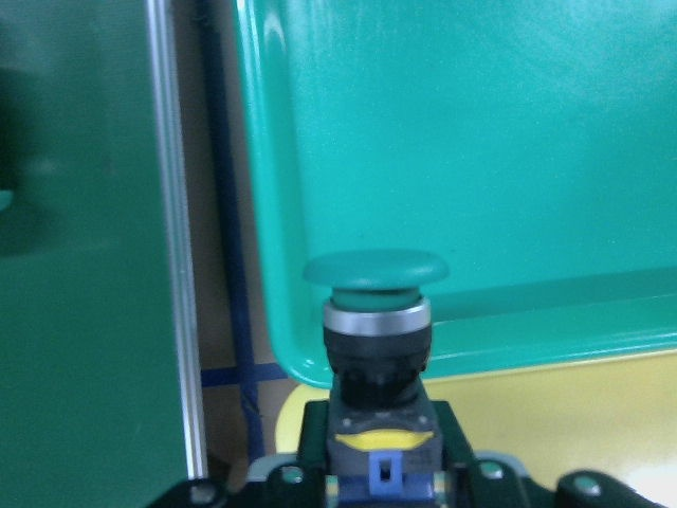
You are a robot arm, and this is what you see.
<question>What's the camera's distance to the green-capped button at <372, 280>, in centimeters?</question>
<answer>13.1 cm.</answer>
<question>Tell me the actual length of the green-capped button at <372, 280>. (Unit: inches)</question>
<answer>That's around 1.4 in.</answer>
